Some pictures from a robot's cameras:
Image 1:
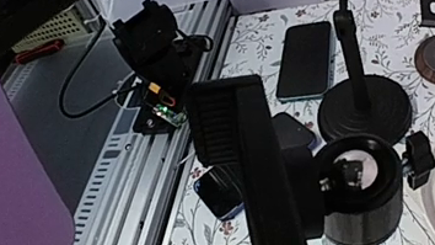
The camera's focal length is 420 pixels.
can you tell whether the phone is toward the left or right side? right
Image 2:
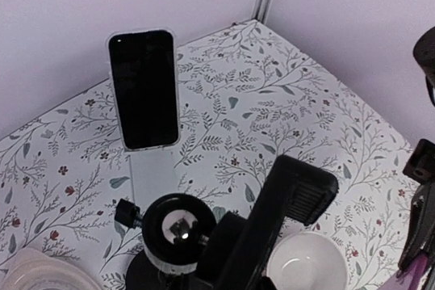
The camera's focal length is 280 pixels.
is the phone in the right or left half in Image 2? left
